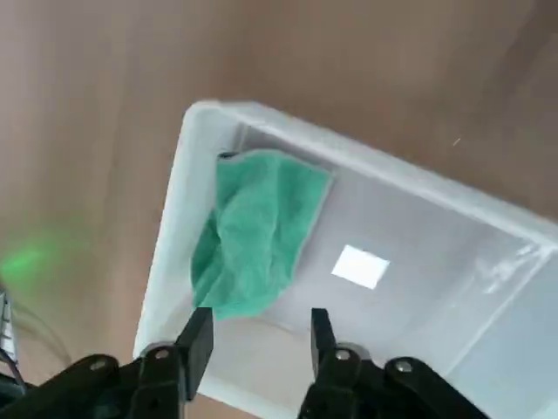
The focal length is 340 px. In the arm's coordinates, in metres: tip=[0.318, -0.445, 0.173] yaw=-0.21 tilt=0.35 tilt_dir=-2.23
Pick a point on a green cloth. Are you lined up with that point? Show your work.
Green cloth: pixel (272, 194)
Where the gripper would land: (302, 194)
Gap right in the picture ≈ -0.024 m
Gap up in the picture ≈ 0.004 m
Picture right, in the arm's axes = (cos(yaw), sin(yaw)) = (cos(-0.21), sin(-0.21)) = (0.978, -0.208)
Picture up, in the arm's axes = (-sin(yaw), cos(yaw)) = (0.208, 0.978)
Move = gap right × picture right + gap up × picture up = -0.024 × (0.978, -0.208) + 0.004 × (0.208, 0.978) = (-0.023, 0.009) m
New position = tip + move = (0.318, -0.445) + (-0.023, 0.009) = (0.295, -0.436) m
Distance to move = √((-0.023)² + 0.009²) = 0.025 m
Lined up (within 0.02 m)? 0.025 ≥ 0.02, so no
